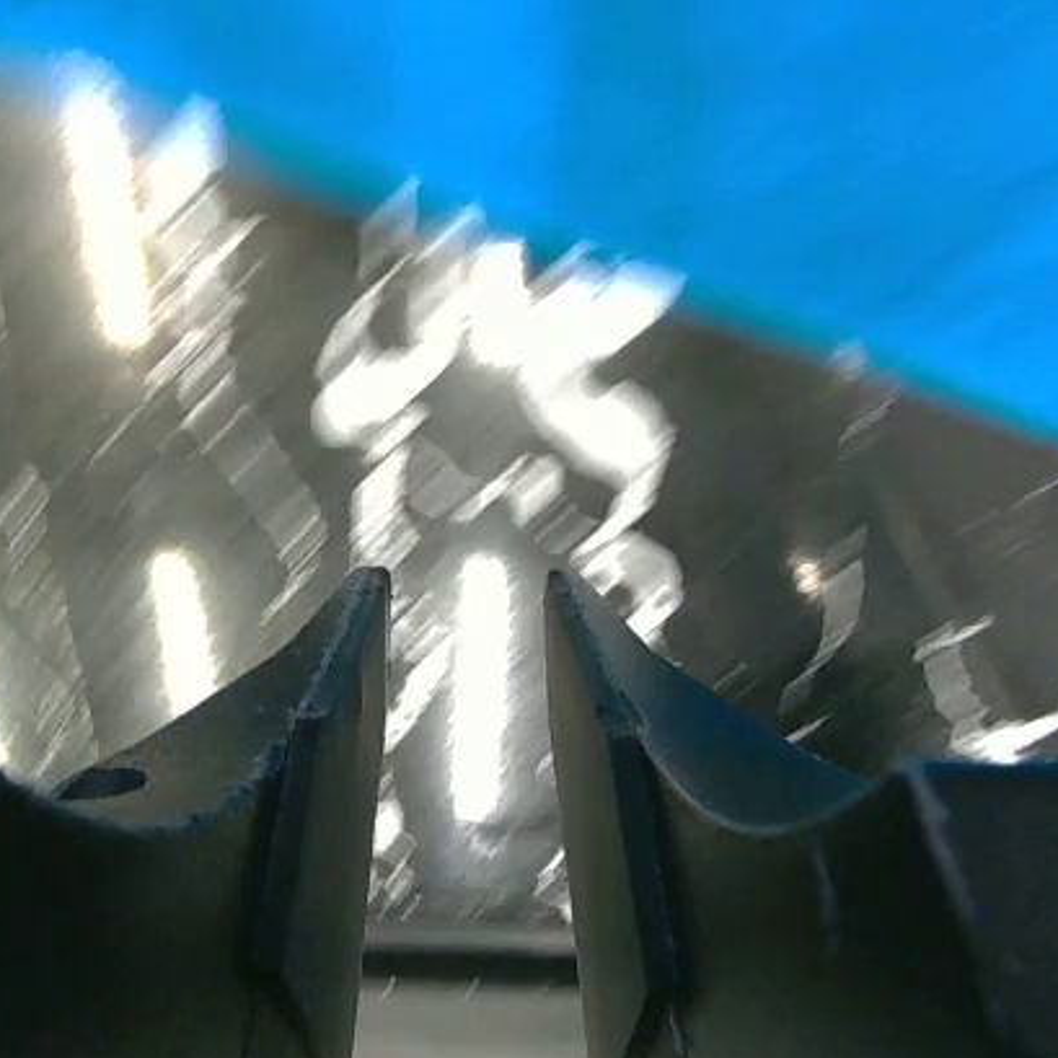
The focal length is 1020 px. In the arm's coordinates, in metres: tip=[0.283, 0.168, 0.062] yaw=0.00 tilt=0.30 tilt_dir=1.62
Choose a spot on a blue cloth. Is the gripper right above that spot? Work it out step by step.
Blue cloth: at (940, 94)
Spot straight below the gripper: (471, 397)
Gap right in the image ≈ 0.077 m
Gap up in the image ≈ 0.058 m
Image right, in the arm's axes = (cos(yaw), sin(yaw)) = (cos(0.00), sin(0.00)) = (1.000, 0.000)
Image up, in the arm's axes = (-sin(yaw), cos(yaw)) = (0.000, 1.000)
Move = gap right · image right + gap up · image up = 0.077 · (1.000, 0.000) + 0.058 · (0.000, 1.000) = (0.077, 0.058) m
Target = tip + move = (0.283, 0.168) + (0.077, 0.058) = (0.360, 0.226) m
Length of the move = √(0.077² + 0.058²) = 0.096 m
Lined up (within 0.02 m)? 0.096 ≥ 0.02, so no
